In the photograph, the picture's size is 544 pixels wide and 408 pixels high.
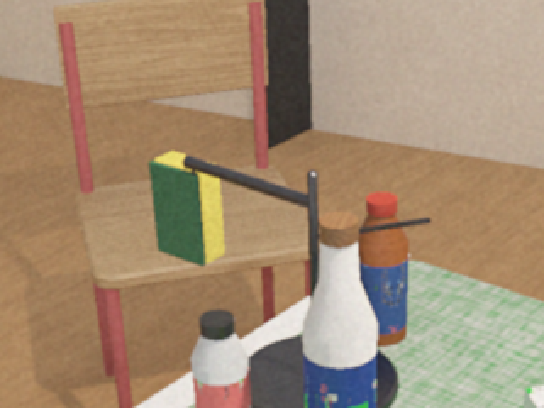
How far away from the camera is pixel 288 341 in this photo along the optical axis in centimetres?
108.8

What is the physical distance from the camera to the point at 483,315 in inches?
45.10

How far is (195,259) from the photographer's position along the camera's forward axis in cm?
108.1

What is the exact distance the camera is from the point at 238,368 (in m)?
0.912

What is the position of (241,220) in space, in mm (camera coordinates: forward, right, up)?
(2131, -60, -34)

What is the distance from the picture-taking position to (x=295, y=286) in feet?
9.261

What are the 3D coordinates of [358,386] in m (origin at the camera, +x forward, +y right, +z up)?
(0.871, 0.070, -0.147)

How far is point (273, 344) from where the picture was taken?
1083 millimetres

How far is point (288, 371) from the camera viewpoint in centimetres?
103.8

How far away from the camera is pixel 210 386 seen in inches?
35.98

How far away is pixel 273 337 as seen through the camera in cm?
112.2
